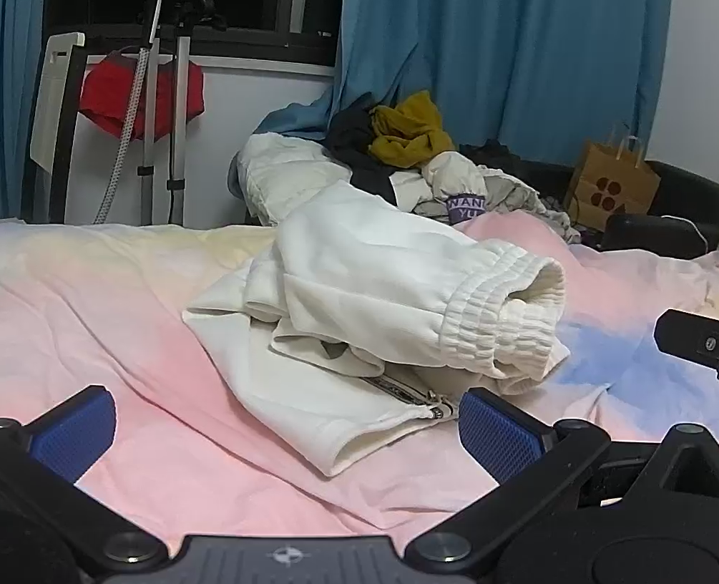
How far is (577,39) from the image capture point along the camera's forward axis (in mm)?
1883

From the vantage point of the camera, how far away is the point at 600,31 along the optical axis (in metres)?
1.889

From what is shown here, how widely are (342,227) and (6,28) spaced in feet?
5.373

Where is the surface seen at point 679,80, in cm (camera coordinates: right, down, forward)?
(144.4, -88.7, 192.7)

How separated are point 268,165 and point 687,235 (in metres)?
1.255

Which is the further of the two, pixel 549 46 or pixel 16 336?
pixel 549 46

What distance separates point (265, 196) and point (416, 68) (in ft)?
2.755

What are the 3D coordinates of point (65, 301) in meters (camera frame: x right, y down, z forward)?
(-0.323, 0.014, 0.532)

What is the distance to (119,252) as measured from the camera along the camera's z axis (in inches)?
25.40

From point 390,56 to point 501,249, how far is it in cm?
143.9

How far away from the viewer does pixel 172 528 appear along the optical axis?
1.051 ft

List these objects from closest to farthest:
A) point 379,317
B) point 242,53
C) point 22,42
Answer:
point 379,317
point 22,42
point 242,53

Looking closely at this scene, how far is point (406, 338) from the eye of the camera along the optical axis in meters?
0.432

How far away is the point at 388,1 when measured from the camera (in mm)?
1625

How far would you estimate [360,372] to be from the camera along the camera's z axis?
0.507 m

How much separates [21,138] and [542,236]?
1.650 meters

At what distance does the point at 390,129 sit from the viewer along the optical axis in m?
1.539

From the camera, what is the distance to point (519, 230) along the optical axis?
834 mm

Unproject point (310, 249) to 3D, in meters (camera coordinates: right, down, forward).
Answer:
(-0.046, -0.040, 0.506)

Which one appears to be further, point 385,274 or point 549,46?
point 549,46

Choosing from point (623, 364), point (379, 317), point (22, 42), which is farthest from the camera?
point (22, 42)

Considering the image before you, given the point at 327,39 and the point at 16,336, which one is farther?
the point at 327,39

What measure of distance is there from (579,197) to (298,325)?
176.9 cm
